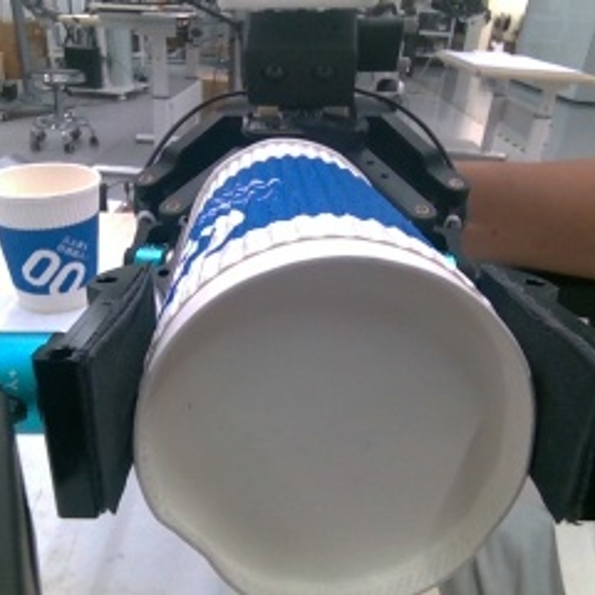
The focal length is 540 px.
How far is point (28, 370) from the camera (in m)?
0.079
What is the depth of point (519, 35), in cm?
460.7
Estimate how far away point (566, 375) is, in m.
0.075
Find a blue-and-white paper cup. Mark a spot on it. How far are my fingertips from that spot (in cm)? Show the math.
Where the fingertips would meet: at (315, 326), depth: about 11.2 cm
Blue-and-white paper cup: at (48, 197), depth: about 34.2 cm
Ahead = object depth - fingertip depth = 34.2 - 11.2 = 23.0 cm
Right of the fingertips: about -14.8 cm
Down from the fingertips: about -6.9 cm
Straight-line distance = sqrt(ahead^2 + right^2 + down^2) = sqrt(23.0^2 + (-14.8)^2 + (-6.9)^2) = 28.2 cm
